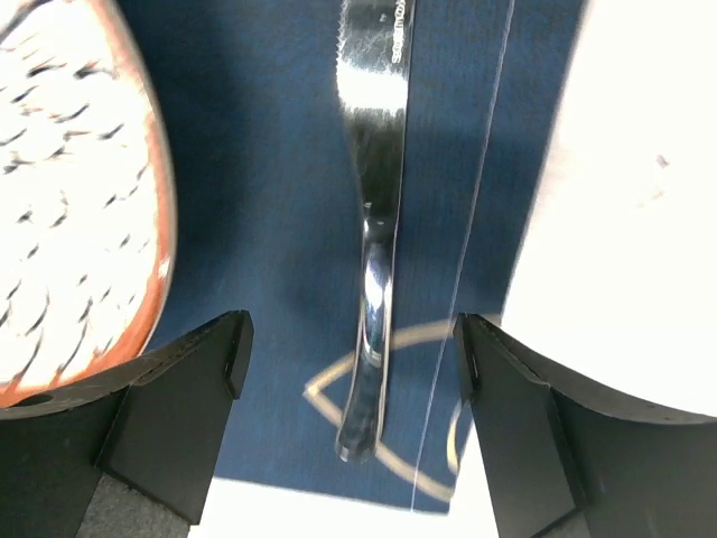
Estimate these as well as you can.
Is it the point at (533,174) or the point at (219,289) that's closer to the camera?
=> the point at (533,174)
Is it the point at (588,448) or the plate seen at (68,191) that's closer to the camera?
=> the point at (588,448)
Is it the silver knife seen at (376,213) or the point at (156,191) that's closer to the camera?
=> the point at (156,191)
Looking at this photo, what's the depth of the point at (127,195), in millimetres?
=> 149 millimeters
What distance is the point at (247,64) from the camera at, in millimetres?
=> 137 millimeters
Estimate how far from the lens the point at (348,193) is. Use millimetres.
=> 152 millimeters
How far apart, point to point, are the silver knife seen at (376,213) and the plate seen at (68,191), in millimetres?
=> 111 millimeters
